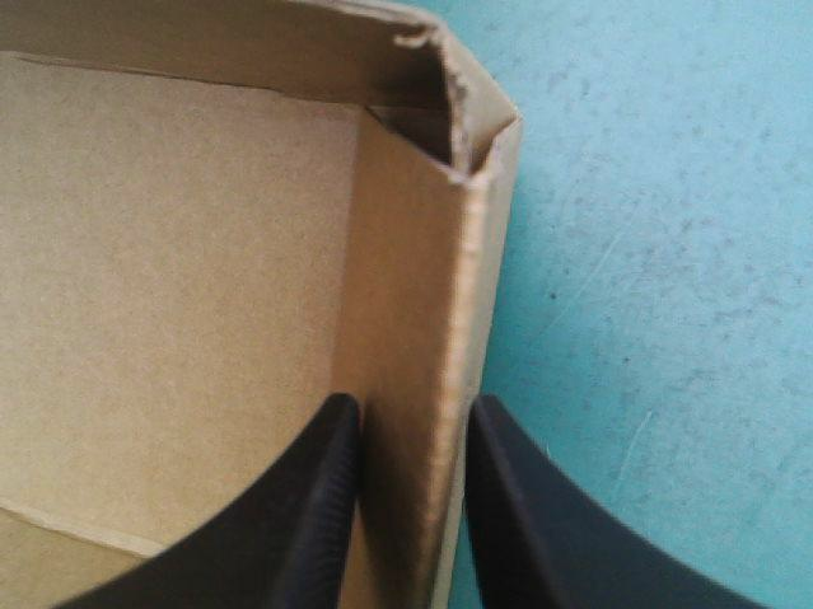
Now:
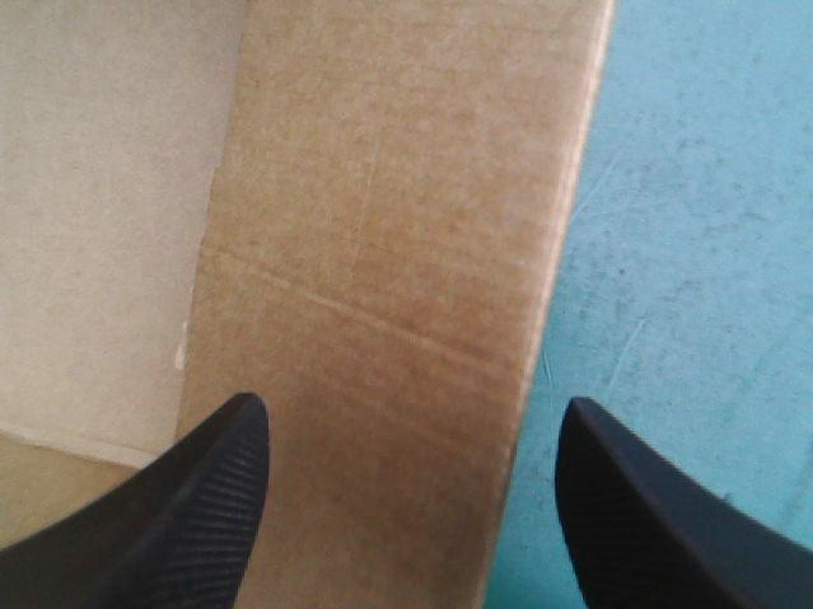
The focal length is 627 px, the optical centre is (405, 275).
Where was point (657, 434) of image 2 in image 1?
[671, 536]
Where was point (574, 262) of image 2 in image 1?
[574, 349]
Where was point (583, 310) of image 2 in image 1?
[586, 401]
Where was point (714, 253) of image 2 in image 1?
[726, 341]
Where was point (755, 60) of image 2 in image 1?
[763, 135]
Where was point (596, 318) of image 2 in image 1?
[600, 409]
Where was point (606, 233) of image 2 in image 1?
[607, 319]
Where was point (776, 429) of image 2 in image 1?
[805, 534]
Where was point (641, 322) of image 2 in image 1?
[650, 414]
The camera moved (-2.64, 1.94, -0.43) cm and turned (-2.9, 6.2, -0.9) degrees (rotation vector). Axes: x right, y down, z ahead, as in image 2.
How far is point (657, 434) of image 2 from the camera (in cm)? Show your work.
In image 1: (671, 536)
Lens distortion: small
With the camera's turn undone = (671, 536) rotated by (2.9, -6.2, 0.9) degrees = (586, 494)
Parallax in x = 586 - 657 = -71 px
Pixels from centre = 586 - 405 = 181 px
Depth = (focal length * move right - pixels from centre * move ahead) / parallax = (627 * (-2.64) - 181 * (-0.43)) / (-71) = (-1655.28 - (-77.83)) / (-71) = -1577.45 / (-71) = 22.2 cm
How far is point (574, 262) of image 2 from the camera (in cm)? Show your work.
In image 1: (574, 349)
Lens distortion: small
With the camera's turn undone = (574, 349) rotated by (2.9, -6.2, 0.9) degrees = (501, 318)
Parallax in x = 501 - 574 = -73 px
Pixels from centre = 501 - 405 = 96 px
Depth = (focal length * move right - pixels from centre * move ahead) / parallax = (627 * (-2.64) - 96 * (-0.43)) / (-73) = (-1655.28 - (-41.28)) / (-73) = -1614 / (-73) = 22.1 cm
